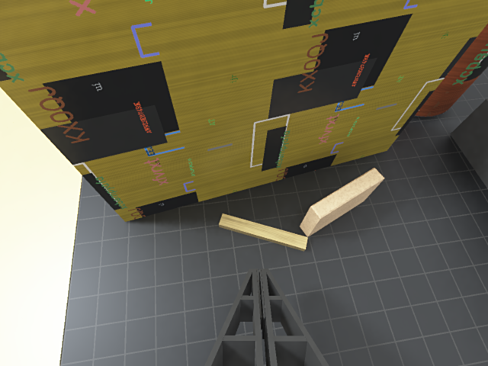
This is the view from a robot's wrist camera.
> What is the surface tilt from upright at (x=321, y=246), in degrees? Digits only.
90
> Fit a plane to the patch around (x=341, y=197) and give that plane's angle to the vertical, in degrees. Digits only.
89
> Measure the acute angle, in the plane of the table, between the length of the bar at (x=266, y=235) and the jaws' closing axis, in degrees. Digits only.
16
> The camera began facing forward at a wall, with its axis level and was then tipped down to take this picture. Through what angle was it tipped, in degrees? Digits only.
62
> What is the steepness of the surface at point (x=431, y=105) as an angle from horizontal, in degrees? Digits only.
90
